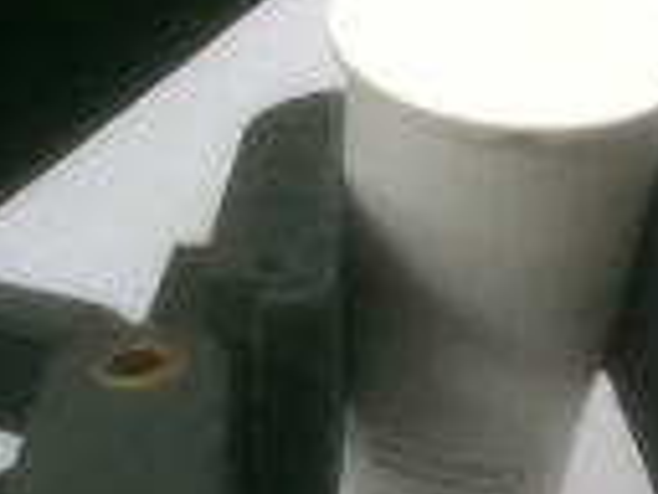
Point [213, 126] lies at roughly 471 mm from the camera.
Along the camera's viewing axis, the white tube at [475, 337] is 87 mm out.
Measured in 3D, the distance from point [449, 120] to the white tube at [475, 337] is 20 mm.
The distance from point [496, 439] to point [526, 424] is 3 mm.
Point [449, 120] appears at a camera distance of 75 mm.
